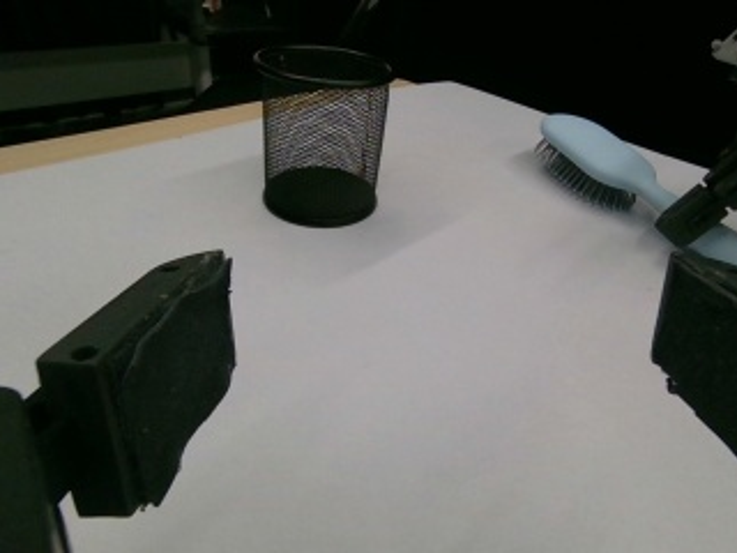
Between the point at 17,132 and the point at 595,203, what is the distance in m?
2.02

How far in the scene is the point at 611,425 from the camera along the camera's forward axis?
8.93 inches

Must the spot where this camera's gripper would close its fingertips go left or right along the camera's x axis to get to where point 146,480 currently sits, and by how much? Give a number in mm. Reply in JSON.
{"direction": "left", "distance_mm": 50}

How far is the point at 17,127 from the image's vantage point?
1.80 metres

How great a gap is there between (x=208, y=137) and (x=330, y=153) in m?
0.19

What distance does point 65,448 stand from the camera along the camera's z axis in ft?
0.22

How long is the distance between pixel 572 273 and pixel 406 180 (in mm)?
159

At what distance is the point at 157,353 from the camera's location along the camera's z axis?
0.07 m

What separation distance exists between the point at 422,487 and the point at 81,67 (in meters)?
1.73

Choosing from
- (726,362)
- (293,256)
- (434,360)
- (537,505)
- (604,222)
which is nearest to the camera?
(726,362)

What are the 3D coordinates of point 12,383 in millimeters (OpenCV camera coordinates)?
(-151, 46, 226)

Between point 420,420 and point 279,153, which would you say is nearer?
point 420,420

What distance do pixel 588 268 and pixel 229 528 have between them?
269 mm

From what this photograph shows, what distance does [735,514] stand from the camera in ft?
0.63

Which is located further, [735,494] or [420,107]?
[420,107]

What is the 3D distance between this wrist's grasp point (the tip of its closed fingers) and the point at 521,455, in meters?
0.13

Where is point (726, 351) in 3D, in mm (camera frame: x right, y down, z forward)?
(60, 13, 79)

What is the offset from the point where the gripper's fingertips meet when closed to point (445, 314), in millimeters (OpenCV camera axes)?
(25, 20, 173)

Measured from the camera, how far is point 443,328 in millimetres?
273

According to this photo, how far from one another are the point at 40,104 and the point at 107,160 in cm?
139.5

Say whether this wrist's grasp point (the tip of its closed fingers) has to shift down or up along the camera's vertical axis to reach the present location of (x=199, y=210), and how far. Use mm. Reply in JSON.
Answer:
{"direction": "up", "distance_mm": 47}

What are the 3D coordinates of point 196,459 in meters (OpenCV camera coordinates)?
(-0.067, 0.072, 0.202)

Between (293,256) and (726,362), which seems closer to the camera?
(726,362)

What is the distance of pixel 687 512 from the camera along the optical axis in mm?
193

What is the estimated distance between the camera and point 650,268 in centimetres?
33.9

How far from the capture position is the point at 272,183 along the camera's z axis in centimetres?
34.5

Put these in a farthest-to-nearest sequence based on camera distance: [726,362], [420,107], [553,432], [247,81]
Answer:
[247,81] → [420,107] → [553,432] → [726,362]
